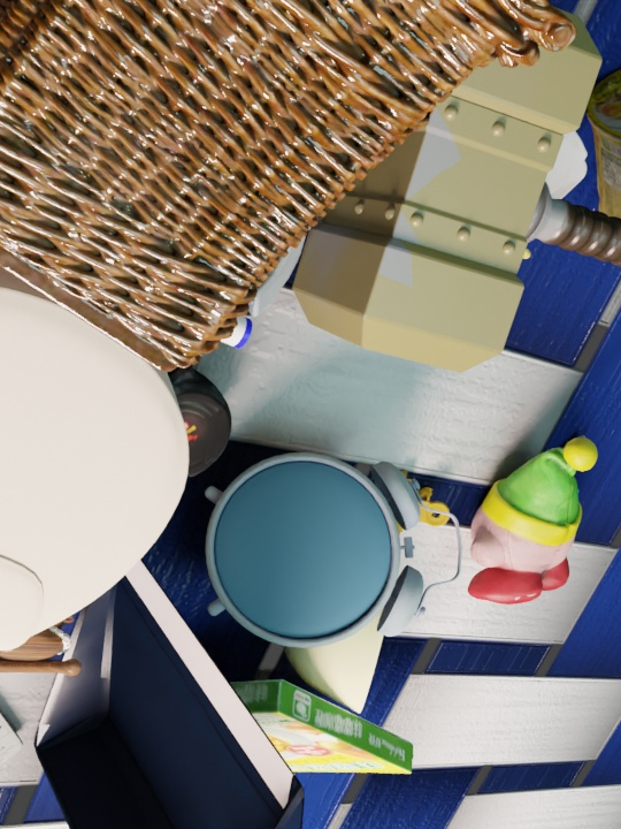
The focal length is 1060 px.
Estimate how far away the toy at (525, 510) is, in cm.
81.4
